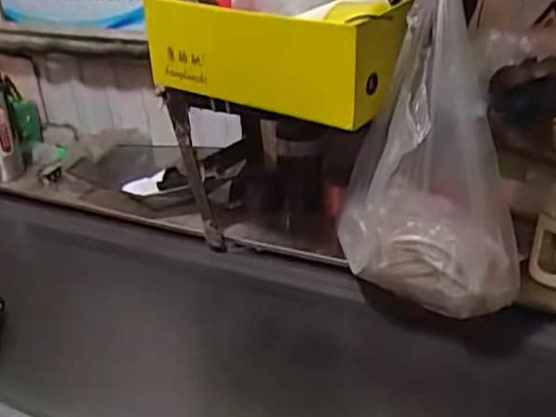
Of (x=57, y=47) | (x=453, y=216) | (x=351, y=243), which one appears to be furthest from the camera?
(x=57, y=47)

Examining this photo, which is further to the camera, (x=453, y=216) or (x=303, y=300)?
(x=303, y=300)

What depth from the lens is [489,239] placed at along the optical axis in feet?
2.490

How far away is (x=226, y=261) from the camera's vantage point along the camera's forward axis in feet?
3.438

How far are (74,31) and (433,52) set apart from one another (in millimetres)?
796

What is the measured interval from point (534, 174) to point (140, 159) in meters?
0.792

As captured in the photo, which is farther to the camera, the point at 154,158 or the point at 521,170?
the point at 154,158

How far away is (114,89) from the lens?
1286mm

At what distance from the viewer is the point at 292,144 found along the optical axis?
3.619ft

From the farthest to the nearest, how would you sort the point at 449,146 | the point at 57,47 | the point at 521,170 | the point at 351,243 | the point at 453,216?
the point at 57,47 → the point at 521,170 → the point at 351,243 → the point at 453,216 → the point at 449,146

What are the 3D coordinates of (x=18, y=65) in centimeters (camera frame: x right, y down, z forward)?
(-54.9, -30.0, 133.9)

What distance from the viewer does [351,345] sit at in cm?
83.0

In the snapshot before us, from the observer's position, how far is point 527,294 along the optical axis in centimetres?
92.6

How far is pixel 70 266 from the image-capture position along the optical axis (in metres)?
1.155

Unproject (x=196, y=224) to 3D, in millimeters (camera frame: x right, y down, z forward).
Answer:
(-147, 29, 1114)

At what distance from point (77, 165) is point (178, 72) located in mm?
411

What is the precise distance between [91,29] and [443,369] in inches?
35.60

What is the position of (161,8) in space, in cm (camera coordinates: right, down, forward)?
(-15.6, -26.3, 85.5)

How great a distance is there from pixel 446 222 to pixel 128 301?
60.8cm

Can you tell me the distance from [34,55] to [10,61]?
0.328 ft

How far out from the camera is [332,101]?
1069 millimetres

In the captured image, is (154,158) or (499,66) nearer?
(499,66)

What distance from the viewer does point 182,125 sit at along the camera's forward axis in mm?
1001
